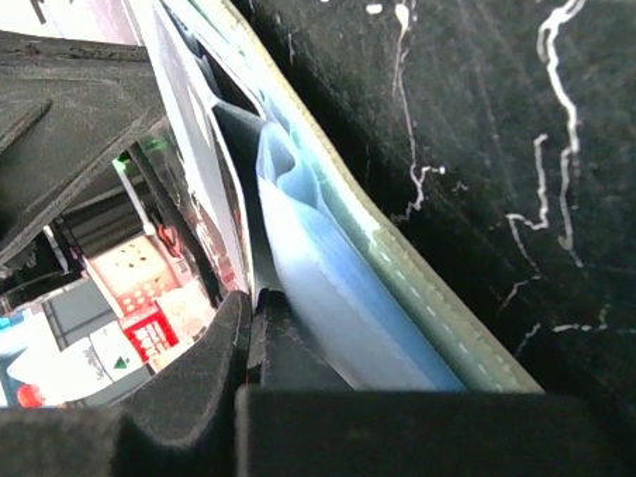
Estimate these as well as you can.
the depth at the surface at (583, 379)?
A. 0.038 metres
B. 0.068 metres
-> B
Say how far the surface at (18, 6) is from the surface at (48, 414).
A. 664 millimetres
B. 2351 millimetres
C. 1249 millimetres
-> A
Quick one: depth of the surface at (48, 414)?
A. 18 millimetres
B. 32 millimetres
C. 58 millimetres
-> B
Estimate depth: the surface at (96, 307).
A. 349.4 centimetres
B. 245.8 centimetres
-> B
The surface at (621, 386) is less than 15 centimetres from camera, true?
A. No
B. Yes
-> B
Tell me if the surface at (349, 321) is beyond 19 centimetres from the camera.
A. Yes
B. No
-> B
